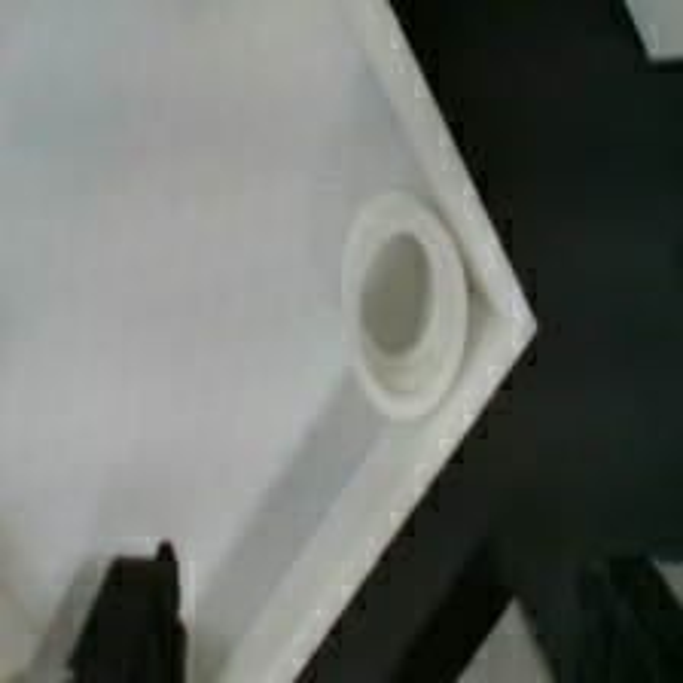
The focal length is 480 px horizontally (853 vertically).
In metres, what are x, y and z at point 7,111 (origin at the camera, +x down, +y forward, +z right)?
(-0.037, 0.141, -0.099)

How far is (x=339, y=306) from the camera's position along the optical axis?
0.509ft

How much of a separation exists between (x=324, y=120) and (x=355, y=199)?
0.016 meters

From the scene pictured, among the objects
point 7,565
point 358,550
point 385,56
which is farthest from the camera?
point 7,565

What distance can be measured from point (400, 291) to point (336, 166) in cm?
3.0

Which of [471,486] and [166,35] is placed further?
[471,486]

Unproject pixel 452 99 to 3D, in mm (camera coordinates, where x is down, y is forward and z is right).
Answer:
(-41, 150, 33)

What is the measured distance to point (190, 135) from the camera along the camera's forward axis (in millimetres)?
144

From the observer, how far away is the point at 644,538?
7.00 inches

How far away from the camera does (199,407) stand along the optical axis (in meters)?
0.157

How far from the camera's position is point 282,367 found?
15.7 cm

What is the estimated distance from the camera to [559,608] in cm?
17.9

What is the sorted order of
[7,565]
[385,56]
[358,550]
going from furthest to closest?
[7,565] > [358,550] > [385,56]

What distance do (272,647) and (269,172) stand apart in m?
0.089

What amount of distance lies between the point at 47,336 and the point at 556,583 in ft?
0.591

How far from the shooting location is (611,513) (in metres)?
0.175

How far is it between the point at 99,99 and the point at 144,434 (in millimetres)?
60

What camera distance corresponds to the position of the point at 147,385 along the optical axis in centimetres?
15.5

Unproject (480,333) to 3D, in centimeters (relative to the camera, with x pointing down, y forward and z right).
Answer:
(0.0, 13.7, 3.8)

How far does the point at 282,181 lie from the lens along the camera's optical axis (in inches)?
5.84

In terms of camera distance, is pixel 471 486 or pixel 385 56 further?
pixel 471 486

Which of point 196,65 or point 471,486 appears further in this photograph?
point 471,486

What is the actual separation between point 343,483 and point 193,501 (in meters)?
0.050
